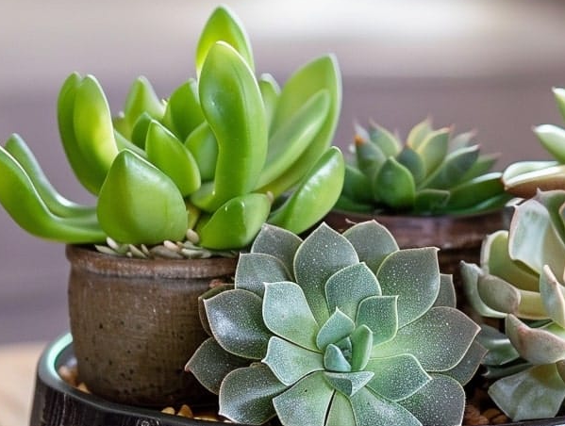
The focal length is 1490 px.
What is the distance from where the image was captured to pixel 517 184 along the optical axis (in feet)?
1.85

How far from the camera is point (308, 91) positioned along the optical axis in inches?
23.8

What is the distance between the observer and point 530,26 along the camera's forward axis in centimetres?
144

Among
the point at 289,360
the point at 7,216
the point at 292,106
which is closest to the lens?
the point at 289,360

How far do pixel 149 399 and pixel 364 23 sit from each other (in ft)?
2.91

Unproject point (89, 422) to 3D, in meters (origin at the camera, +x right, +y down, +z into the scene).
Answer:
(-0.07, 0.07, 0.54)

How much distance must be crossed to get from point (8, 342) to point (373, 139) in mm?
727

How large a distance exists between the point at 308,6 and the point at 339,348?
100 cm

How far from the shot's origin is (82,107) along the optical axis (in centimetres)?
57

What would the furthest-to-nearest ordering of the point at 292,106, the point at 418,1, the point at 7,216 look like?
1. the point at 418,1
2. the point at 7,216
3. the point at 292,106

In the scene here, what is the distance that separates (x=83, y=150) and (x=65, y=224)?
32 millimetres

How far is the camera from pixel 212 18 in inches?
23.3

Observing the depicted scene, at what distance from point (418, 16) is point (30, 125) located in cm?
41

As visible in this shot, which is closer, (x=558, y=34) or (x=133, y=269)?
(x=133, y=269)

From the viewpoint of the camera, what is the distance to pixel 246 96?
1.77ft

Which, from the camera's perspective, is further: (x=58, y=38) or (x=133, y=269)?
(x=58, y=38)

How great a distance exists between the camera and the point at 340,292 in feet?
1.67

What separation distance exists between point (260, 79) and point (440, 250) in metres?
0.10

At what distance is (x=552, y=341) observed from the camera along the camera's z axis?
499 millimetres

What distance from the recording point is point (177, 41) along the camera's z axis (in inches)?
51.7

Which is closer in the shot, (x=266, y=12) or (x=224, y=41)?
(x=224, y=41)

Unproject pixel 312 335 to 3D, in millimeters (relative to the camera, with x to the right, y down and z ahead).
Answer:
(10, 42, 507)

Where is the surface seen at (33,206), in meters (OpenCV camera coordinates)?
(-0.09, 0.00, 0.56)
